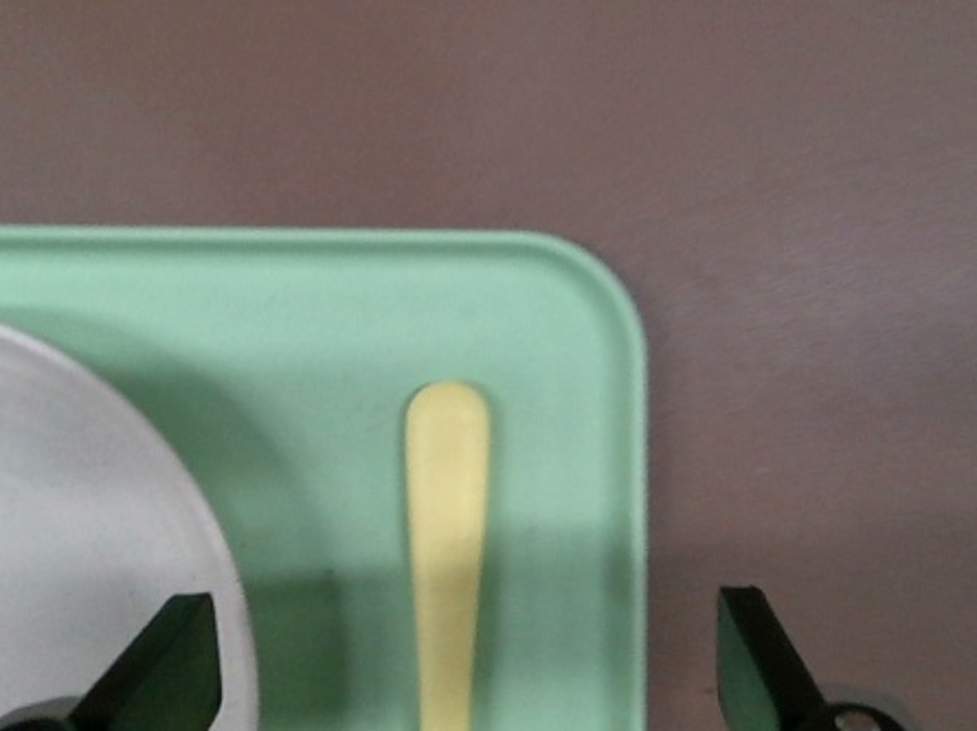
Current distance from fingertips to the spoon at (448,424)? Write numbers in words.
Seventy-two millimetres.

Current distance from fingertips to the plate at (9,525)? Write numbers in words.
One hundred forty-two millimetres.

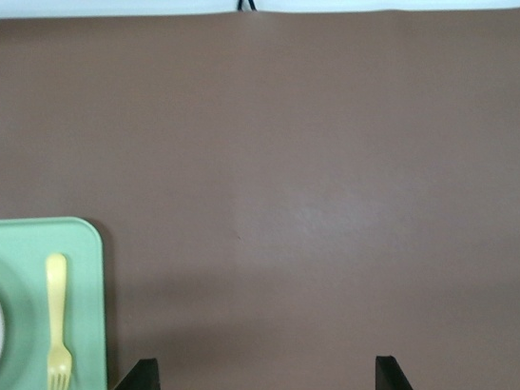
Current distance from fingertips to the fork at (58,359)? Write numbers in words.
Three hundred sixty-four millimetres.

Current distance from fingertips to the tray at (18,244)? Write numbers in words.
Three hundred ninety-six millimetres.

